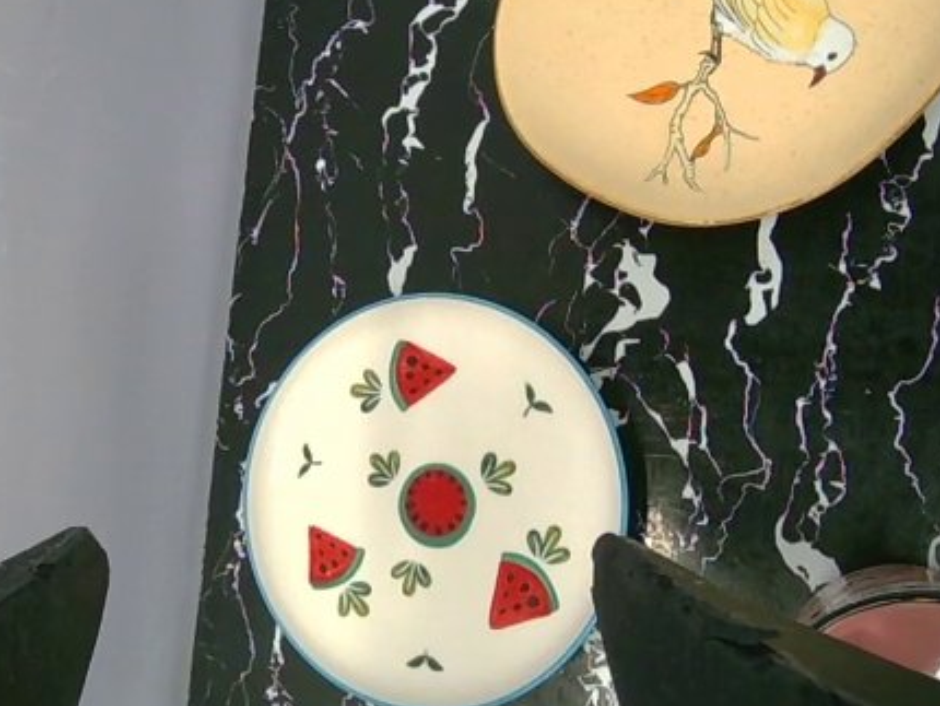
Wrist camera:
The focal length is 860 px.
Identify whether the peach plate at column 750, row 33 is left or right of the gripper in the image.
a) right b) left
a
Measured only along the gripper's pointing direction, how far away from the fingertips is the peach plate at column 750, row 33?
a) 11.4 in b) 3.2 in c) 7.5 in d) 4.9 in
a
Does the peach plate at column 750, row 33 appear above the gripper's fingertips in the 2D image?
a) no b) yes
b
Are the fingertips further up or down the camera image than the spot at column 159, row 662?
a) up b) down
a
